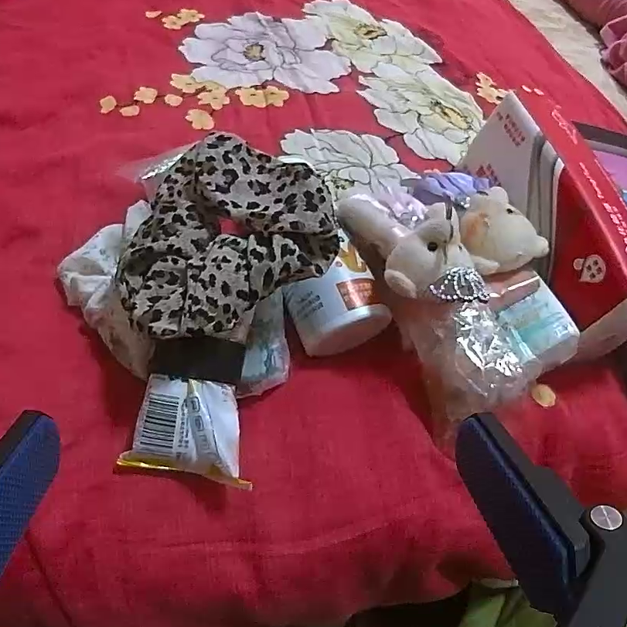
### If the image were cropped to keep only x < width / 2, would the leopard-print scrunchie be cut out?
no

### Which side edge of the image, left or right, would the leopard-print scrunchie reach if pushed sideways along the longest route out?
right

